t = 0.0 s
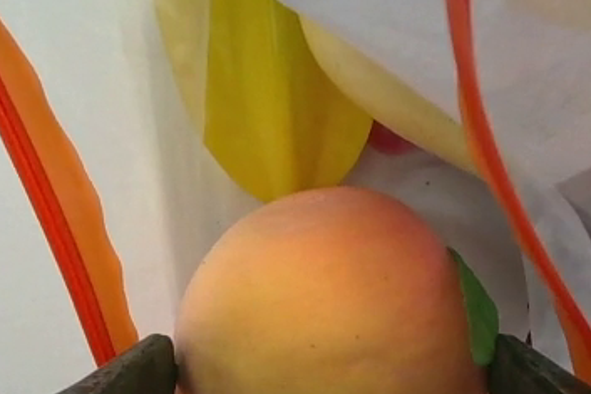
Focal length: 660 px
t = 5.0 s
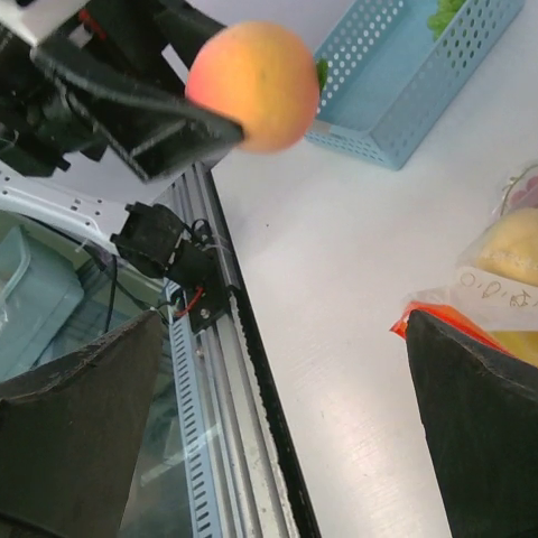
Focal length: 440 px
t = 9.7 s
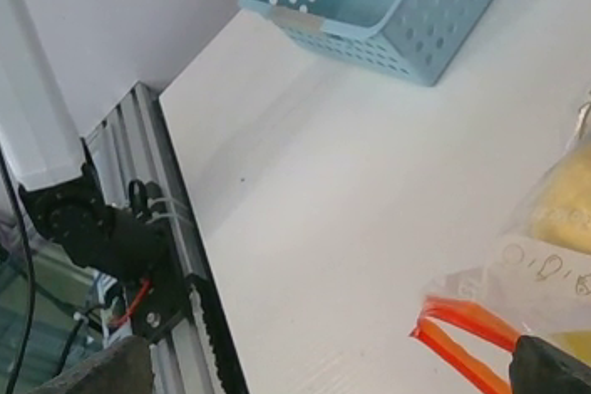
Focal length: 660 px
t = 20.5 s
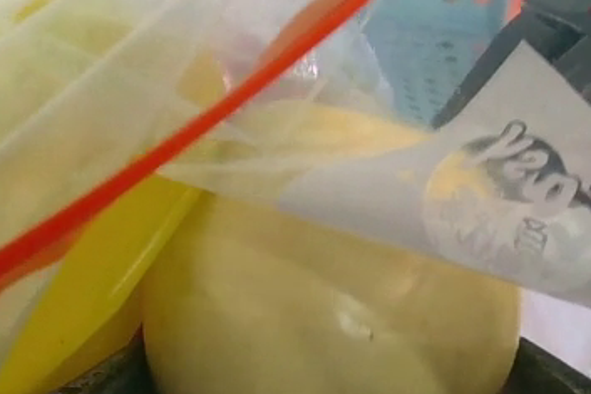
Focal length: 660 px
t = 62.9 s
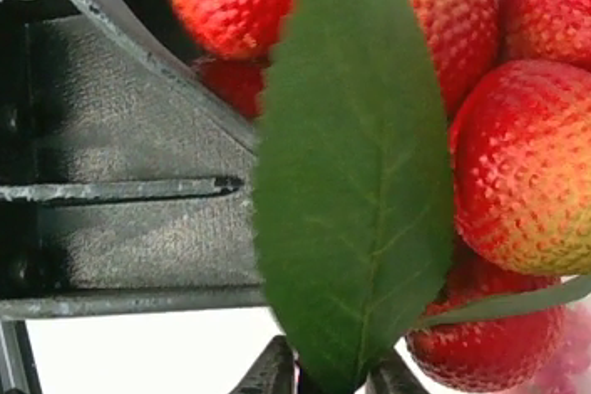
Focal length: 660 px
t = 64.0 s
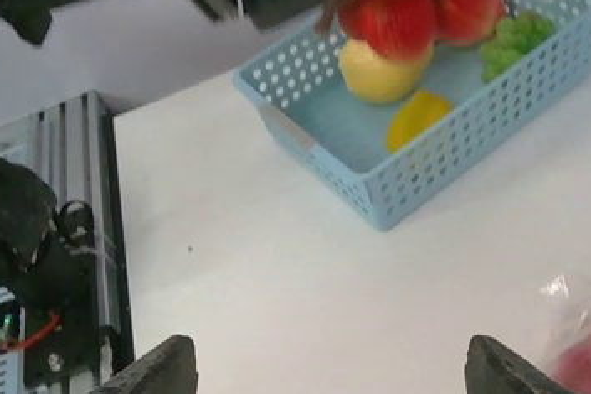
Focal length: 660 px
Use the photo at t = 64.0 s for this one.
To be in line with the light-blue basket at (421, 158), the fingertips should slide 7.1 centimetres to the right.
